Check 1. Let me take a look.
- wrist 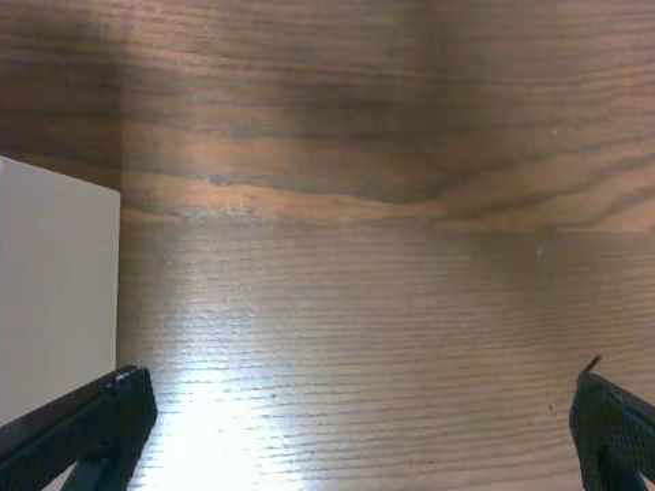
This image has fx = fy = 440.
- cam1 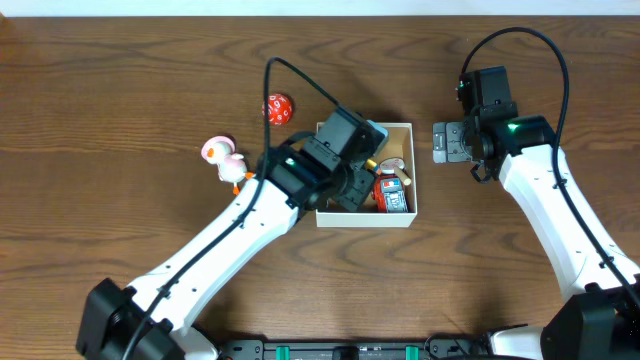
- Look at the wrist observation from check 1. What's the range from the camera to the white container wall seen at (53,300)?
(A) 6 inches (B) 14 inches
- A
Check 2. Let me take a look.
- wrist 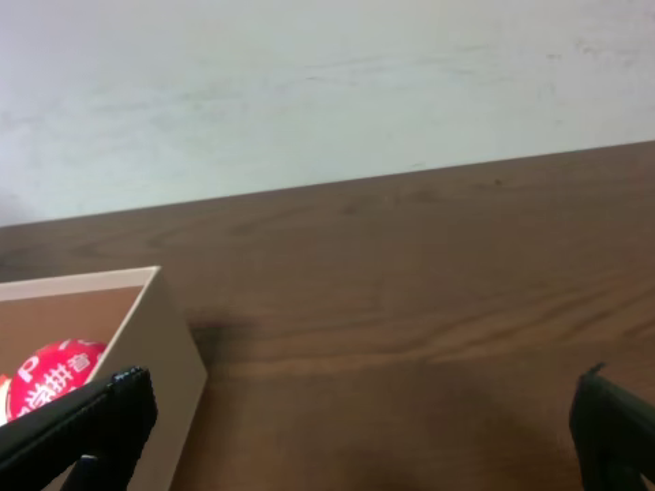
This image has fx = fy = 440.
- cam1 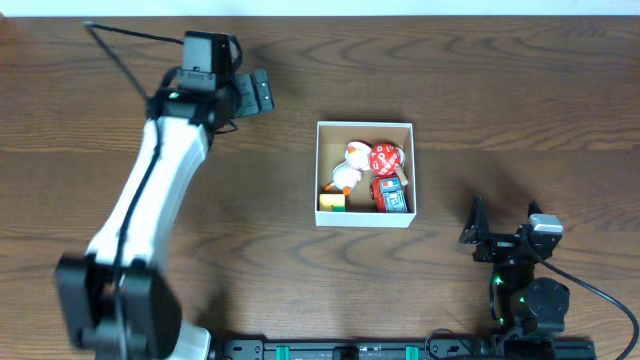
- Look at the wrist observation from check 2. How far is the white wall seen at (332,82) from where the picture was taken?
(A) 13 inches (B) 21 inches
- B
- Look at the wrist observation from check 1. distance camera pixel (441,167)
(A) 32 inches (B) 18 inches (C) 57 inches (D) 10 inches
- D
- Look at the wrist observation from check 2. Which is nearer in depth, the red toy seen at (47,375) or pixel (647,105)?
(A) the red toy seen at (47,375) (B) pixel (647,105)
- A
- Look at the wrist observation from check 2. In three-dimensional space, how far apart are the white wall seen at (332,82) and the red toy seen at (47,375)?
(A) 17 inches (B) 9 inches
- A
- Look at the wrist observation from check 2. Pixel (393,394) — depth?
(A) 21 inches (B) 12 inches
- B
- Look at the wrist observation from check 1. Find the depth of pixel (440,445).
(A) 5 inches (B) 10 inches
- B
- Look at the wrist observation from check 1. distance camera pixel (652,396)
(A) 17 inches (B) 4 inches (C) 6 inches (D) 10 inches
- D
